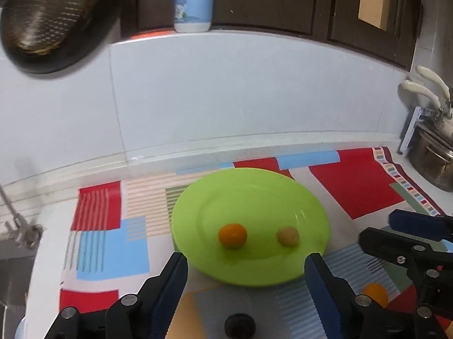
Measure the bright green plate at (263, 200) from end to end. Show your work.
Real size ≈ 21.3 cm
Edge pixels: (171, 227), (329, 227)
Size in pixels = 329 - 171 = 158 px
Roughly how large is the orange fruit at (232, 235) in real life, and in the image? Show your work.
Real size ≈ 3.5 cm
Edge pixels: (218, 235), (246, 235)
Size in pixels = 246 - 218 = 28 px
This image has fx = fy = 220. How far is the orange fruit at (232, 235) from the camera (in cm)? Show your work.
Depth = focal length * real size / size in pixels = 220 * 3.5 / 28 = 27.5 cm
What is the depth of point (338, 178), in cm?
41.8
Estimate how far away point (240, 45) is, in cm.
28.4
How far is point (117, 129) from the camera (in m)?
0.304
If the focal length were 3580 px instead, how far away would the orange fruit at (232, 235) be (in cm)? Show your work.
Depth = focal length * real size / size in pixels = 3580 * 3.5 / 28 = 447.5 cm
